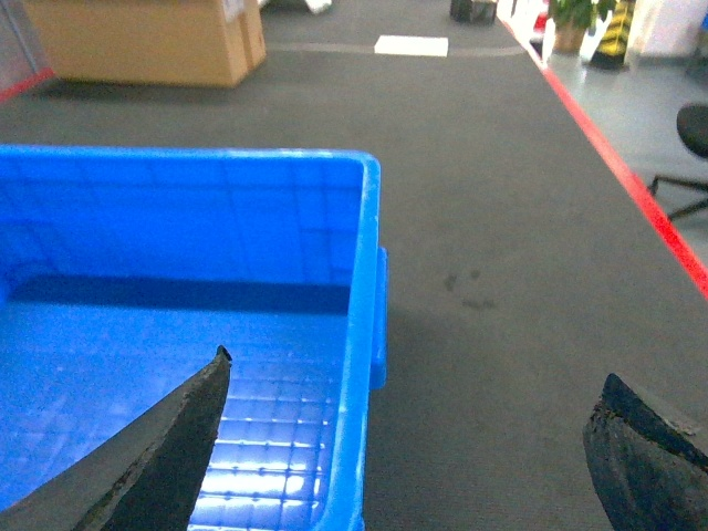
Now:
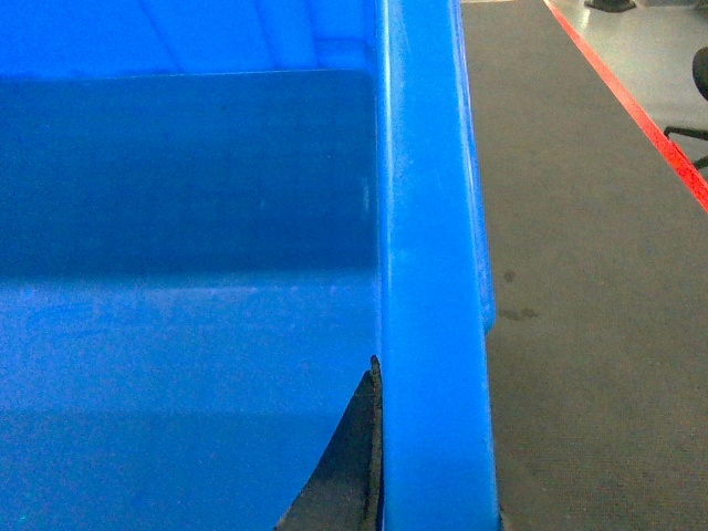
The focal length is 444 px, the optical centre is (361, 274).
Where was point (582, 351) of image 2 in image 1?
[529, 334]
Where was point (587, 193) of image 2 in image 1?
[552, 212]
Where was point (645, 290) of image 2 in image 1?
[591, 291]
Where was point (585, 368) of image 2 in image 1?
[530, 348]
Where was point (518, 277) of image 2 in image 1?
[481, 274]
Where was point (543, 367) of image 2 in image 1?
[493, 345]
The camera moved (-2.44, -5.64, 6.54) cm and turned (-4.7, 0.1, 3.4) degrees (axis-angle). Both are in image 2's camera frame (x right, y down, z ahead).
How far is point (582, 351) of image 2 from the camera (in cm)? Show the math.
In image 1: (529, 334)
Lens distortion: small
Corrected for the turn = (529, 334) rotated by (4.7, -0.1, -3.4) degrees = (529, 287)
Shift in y = 287 - 351 = -64 px
Pixels from centre = 287 - 274 = 13 px
Depth = (focal length * move down - pixels from centre * move ahead) / shift = (444 * (-5.64) - 13 * 6.54) / (-64) = (-2504.16 - 85.02) / (-64) = -2589.18 / (-64) = 40.5 cm
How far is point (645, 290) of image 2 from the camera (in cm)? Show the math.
In image 1: (591, 291)
Lens distortion: small
Corrected for the turn = (591, 291) rotated by (4.7, -0.1, -3.4) degrees = (590, 241)
Shift in x = 590 - 645 = -55 px
Pixels from centre = 590 - 361 = 229 px
Depth = (focal length * move right - pixels from centre * move ahead) / shift = (444 * (-2.44) - 229 * 6.54) / (-55) = (-1083.36 - 1497.66) / (-55) = -2581.02 / (-55) = 46.9 cm
